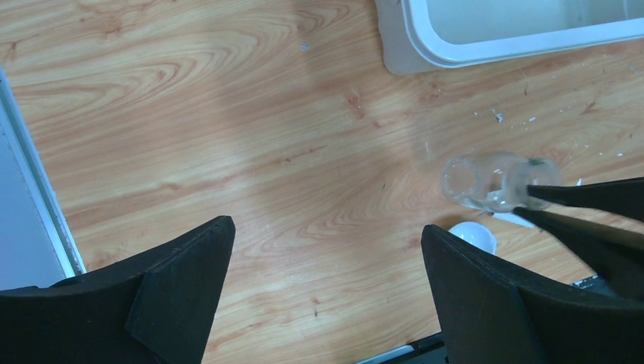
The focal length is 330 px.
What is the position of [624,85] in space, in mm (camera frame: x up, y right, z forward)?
(120, 354, 387)

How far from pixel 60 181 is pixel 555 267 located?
565 millimetres

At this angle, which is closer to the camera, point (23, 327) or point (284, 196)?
point (23, 327)

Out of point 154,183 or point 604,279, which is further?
point 154,183

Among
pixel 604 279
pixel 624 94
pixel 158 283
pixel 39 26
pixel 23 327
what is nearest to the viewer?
pixel 23 327

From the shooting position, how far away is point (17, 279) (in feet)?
1.013

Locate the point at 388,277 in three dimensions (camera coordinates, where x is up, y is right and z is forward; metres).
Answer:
(-0.105, 0.070, 0.376)

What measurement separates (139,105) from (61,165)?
9.9 centimetres

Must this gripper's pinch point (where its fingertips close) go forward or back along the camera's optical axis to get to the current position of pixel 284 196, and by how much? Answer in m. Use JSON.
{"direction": "forward", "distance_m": 0.205}

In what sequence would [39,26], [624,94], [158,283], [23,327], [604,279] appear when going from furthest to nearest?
[624,94] → [39,26] → [604,279] → [158,283] → [23,327]

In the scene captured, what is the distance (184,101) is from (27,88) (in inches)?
5.81

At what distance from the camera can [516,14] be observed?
0.362 metres

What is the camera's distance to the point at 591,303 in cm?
6.0

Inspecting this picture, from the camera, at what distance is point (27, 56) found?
1.029 ft

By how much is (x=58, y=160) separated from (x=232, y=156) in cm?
17.2

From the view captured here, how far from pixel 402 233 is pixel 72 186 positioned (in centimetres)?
35.2

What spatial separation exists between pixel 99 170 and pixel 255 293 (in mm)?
206

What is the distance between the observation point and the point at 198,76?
1.095ft

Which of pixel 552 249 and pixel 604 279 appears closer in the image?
pixel 604 279

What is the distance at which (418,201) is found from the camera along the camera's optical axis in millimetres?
372

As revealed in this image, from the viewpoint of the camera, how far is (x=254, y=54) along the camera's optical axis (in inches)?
13.30

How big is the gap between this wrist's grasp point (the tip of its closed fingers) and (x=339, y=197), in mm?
213

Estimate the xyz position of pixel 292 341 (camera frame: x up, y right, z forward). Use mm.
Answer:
(-177, -40, 370)

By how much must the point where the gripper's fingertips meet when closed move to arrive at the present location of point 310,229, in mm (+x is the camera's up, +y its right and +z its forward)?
(-30, -18, 212)

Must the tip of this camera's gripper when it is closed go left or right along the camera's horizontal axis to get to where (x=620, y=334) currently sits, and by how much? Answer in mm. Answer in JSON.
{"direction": "right", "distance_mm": 44}

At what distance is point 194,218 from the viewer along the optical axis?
13.63 inches

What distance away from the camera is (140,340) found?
0.257 ft
